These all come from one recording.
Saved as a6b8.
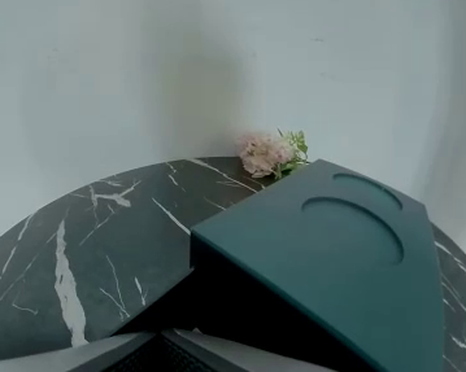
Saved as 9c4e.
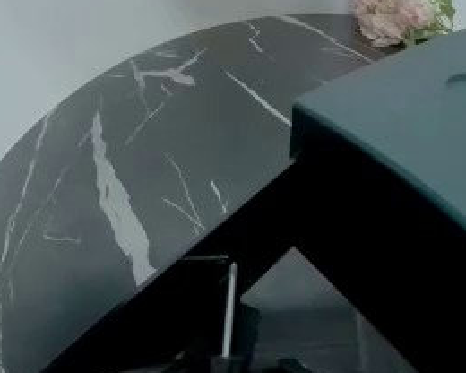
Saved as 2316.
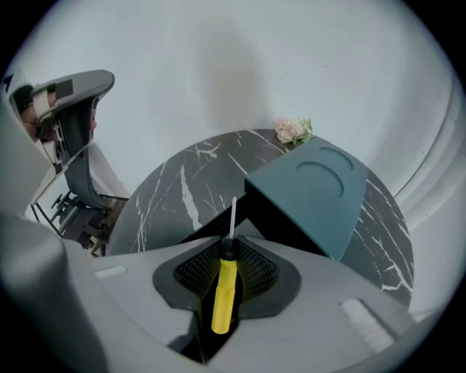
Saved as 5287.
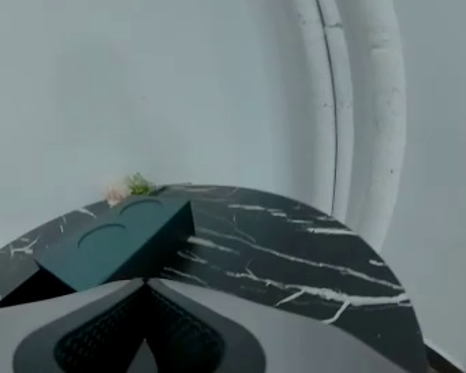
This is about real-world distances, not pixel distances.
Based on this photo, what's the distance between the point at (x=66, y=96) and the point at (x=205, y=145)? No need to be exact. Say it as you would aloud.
Forty-eight centimetres.
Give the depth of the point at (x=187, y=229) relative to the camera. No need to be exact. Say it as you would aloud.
Thirty-six centimetres.
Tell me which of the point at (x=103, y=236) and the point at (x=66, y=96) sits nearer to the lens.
The point at (x=103, y=236).
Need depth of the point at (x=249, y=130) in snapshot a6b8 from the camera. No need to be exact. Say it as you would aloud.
Forty-seven centimetres.
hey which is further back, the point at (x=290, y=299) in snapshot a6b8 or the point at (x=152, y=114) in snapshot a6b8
The point at (x=152, y=114) in snapshot a6b8.
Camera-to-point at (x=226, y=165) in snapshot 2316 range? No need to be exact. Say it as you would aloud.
Twenty-eight centimetres.
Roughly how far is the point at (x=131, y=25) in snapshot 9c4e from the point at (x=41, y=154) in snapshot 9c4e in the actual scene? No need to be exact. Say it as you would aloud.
Thirty centimetres.
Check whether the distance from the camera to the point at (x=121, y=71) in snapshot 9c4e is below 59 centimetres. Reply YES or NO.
YES.
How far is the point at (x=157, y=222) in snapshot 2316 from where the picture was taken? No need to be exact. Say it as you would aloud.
Eighteen centimetres.
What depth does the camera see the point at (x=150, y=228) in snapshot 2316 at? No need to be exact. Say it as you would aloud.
Seventeen centimetres.
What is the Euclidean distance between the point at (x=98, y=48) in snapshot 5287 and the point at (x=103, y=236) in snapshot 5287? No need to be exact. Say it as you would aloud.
Fifty-five centimetres.
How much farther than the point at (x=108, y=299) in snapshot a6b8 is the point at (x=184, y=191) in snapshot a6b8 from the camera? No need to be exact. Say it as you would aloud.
Nineteen centimetres.
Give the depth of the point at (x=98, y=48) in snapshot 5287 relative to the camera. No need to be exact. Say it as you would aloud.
Forty-four centimetres.
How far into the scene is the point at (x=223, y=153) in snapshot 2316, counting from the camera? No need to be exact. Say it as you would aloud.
Thirty-two centimetres.
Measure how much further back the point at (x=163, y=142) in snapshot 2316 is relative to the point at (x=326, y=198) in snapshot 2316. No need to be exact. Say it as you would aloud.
Thirty-nine centimetres.
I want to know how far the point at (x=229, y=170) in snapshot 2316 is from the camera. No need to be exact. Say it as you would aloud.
Twenty-six centimetres.
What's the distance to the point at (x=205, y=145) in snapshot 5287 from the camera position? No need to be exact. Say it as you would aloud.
Seventy-two centimetres.
